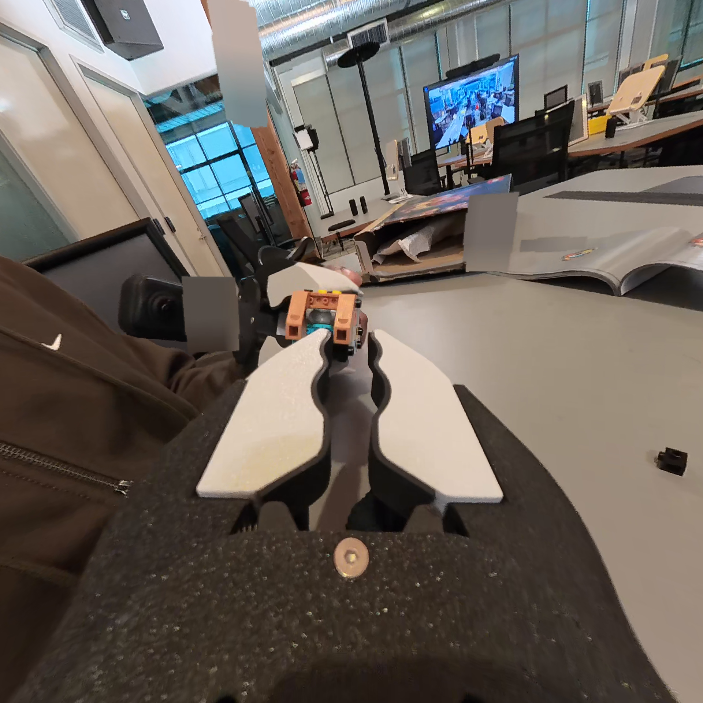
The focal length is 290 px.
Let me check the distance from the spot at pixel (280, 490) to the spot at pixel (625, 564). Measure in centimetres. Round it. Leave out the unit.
16
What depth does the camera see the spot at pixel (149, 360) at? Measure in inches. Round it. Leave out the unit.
15
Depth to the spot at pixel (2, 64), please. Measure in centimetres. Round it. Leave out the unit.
184
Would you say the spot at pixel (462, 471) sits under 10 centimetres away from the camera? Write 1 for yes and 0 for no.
1
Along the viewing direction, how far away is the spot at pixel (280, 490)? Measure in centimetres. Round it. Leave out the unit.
7
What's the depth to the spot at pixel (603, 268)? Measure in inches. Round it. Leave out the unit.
12
